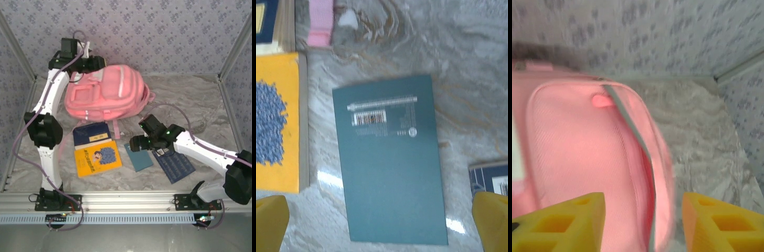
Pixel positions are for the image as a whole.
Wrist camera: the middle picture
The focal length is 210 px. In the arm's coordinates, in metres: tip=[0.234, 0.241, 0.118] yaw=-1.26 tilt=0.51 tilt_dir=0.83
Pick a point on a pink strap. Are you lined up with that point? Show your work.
Pink strap: pixel (320, 21)
Going straight down, the gripper lands at: (407, 165)
Gap right in the image ≈ -0.084 m
Gap up in the image ≈ 0.143 m
Image right, in the arm's axes = (cos(yaw), sin(yaw)) = (cos(-1.26), sin(-1.26)) = (0.306, -0.952)
Image up, in the arm's axes = (-sin(yaw), cos(yaw)) = (0.952, 0.306)
Move = gap right × image right + gap up × image up = -0.084 × (0.306, -0.952) + 0.143 × (0.952, 0.306) = (0.110, 0.124) m
Goal = tip + move = (0.234, 0.241) + (0.110, 0.124) = (0.344, 0.365) m
Distance to move = √(0.110² + 0.124²) = 0.166 m
Lined up (within 0.02 m)? 0.166 ≥ 0.02, so no
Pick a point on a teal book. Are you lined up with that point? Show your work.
Teal book: pixel (390, 168)
Going straight down, the gripper lands at: (407, 165)
Gap right in the image ≈ -0.016 m
Gap up in the image ≈ -0.003 m
Image right, in the arm's axes = (cos(yaw), sin(yaw)) = (cos(-1.26), sin(-1.26)) = (0.306, -0.952)
Image up, in the arm's axes = (-sin(yaw), cos(yaw)) = (0.952, 0.306)
Move = gap right × image right + gap up × image up = -0.016 × (0.306, -0.952) + (-0.003) × (0.952, 0.306) = (-0.008, 0.014) m
Goal = tip + move = (0.234, 0.241) + (-0.008, 0.014) = (0.226, 0.255) m
Distance to move = √((-0.008)² + 0.014²) = 0.016 m
Lined up (within 0.02 m)? 0.016 < 0.02, so yes
